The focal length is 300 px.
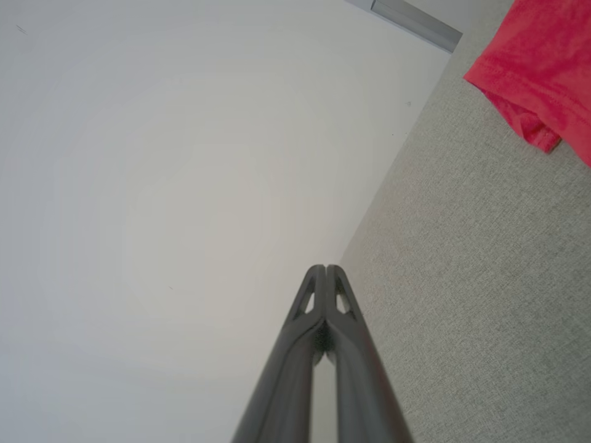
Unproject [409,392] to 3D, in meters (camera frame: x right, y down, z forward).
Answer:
(0.090, 0.136, 0.233)

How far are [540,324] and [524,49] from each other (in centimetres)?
16.5

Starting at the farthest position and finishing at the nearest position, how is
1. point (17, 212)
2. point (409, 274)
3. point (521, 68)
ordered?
point (17, 212) > point (409, 274) > point (521, 68)

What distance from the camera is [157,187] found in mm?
686

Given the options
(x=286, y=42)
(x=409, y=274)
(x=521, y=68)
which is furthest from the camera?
(x=286, y=42)

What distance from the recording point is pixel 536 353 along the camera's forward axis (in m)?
0.149

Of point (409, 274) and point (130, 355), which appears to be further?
point (130, 355)

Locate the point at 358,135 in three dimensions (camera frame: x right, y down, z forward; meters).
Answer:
(0.131, -0.178, 0.618)

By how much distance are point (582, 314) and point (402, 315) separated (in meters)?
0.148

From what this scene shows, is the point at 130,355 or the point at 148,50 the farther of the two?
the point at 130,355

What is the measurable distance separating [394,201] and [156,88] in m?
0.493

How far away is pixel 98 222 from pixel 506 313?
2.641 feet

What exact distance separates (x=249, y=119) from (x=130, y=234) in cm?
40.1

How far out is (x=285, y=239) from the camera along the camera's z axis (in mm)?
724

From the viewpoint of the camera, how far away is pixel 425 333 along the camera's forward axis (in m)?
0.234

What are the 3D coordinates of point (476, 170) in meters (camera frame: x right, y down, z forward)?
(0.144, -0.040, 0.229)

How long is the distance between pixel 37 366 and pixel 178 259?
47.6cm

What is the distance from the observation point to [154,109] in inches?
23.65

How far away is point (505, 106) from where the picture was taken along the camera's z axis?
0.197 meters

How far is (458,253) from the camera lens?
0.222 meters

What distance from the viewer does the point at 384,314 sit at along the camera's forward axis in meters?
0.296

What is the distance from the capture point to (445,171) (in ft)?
0.886

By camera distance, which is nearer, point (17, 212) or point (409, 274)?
point (409, 274)
